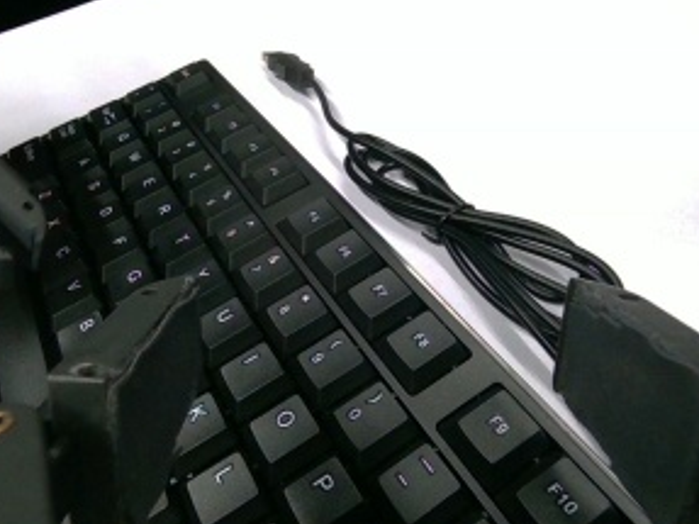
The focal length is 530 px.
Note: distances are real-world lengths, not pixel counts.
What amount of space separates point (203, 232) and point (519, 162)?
0.12m

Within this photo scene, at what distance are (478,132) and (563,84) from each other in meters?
0.05

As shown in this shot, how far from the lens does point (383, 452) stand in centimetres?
12.3

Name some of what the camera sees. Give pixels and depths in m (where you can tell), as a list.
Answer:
- keys [298,296]: 0.152 m
- cable [468,235]

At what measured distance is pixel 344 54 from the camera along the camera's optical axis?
281mm

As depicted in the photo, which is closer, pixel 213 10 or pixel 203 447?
pixel 203 447

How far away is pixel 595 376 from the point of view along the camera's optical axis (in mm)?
86

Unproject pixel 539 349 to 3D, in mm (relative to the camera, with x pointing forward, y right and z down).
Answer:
(155, 55, 25)

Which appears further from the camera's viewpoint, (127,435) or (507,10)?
(507,10)

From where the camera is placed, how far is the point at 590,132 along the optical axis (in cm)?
21.7

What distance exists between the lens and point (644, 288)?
16.6cm

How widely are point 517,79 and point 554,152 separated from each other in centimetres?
5.4

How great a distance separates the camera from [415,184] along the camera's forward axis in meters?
0.20

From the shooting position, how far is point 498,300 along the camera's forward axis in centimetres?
16.6

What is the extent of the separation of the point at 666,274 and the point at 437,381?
8.8 cm

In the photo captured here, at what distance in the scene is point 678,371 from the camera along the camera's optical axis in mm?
68

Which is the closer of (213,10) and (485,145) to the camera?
(485,145)

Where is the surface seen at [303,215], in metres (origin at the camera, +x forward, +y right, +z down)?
(0.173, -0.015, -0.015)
